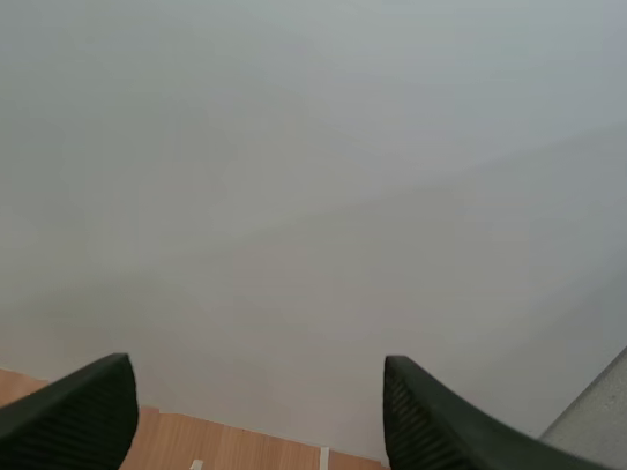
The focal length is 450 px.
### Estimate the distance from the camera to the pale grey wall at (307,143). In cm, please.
38.4 cm or so.

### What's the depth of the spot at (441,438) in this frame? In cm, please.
Close to 7.5 cm.

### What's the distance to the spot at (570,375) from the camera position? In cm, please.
It's about 51.8 cm away.

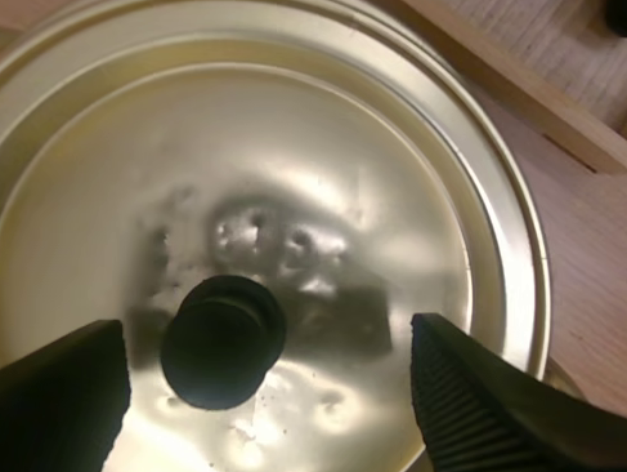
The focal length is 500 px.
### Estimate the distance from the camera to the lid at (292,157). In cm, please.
13.4 cm or so.

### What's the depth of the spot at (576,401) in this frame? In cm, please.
Close to 7.3 cm.

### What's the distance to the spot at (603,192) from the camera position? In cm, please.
It's about 21.0 cm away.

